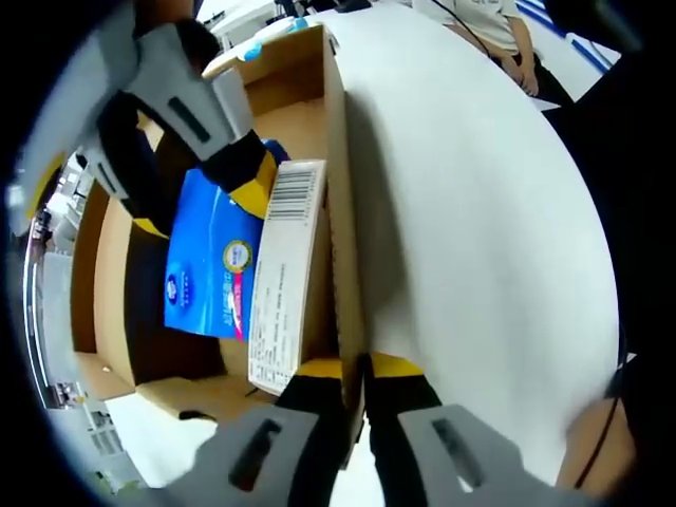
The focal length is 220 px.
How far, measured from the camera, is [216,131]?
0.221 feet

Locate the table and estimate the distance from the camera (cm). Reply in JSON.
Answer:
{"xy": [475, 211], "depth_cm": 15.2}

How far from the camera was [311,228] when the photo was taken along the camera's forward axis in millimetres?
100

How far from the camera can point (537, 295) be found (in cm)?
12.9

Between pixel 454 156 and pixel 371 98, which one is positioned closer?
pixel 454 156

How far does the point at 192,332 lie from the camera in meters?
0.11

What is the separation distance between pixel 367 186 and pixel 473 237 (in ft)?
0.30

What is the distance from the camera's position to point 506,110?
16.5 centimetres

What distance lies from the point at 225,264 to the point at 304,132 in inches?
6.10

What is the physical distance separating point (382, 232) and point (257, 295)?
9.9 centimetres

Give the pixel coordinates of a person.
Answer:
(488, 26)

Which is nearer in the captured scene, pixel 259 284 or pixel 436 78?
pixel 259 284

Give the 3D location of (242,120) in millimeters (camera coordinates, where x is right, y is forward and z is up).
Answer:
(-45, 70, 55)

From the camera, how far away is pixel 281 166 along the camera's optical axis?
11.0 centimetres

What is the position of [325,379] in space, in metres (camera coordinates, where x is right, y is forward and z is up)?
(-0.011, 0.080, -0.050)

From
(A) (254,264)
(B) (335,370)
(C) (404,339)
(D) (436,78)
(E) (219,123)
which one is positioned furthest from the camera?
(D) (436,78)

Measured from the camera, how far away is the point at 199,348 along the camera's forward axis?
0.16 m

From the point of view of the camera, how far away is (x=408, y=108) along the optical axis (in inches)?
7.22

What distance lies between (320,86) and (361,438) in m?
0.34
